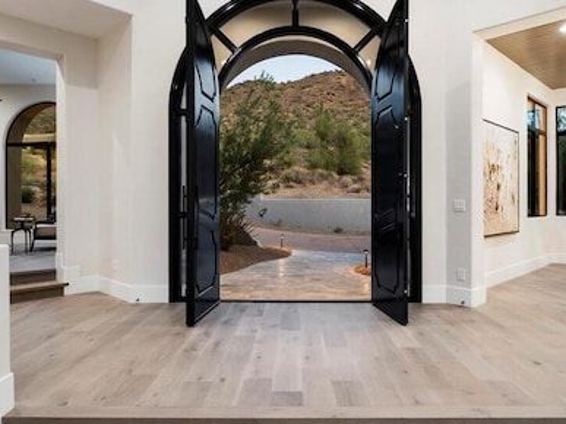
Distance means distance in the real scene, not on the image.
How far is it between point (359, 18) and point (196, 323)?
134 inches

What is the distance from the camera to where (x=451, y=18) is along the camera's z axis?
13.4 feet

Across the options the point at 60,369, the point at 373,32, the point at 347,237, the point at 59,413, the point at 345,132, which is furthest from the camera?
the point at 345,132

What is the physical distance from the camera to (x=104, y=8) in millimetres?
4052

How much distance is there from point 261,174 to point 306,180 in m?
8.22

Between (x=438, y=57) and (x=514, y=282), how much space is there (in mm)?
3100

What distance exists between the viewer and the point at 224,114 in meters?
10.2

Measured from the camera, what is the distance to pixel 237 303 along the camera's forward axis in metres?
4.33

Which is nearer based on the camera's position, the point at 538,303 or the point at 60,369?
the point at 60,369

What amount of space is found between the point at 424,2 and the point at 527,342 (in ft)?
11.0

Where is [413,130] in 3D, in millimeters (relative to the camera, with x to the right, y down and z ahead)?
(1354, -846, 4164)

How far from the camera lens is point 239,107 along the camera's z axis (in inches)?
357

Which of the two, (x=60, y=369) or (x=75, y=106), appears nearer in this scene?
(x=60, y=369)

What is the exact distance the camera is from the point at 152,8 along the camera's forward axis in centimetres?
424

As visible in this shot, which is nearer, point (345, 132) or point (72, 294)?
point (72, 294)

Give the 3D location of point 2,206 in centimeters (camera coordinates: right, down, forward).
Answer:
(-554, -13, 842)

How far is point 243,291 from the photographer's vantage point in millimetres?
5368

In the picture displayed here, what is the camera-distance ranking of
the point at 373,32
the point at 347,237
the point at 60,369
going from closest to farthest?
the point at 60,369
the point at 373,32
the point at 347,237

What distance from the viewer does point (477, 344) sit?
3.05 m

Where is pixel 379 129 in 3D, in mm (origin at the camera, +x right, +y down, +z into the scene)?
(988, -846, 4102)

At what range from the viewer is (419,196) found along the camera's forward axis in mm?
4189

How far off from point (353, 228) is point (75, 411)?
11587mm

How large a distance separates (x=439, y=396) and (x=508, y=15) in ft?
11.5
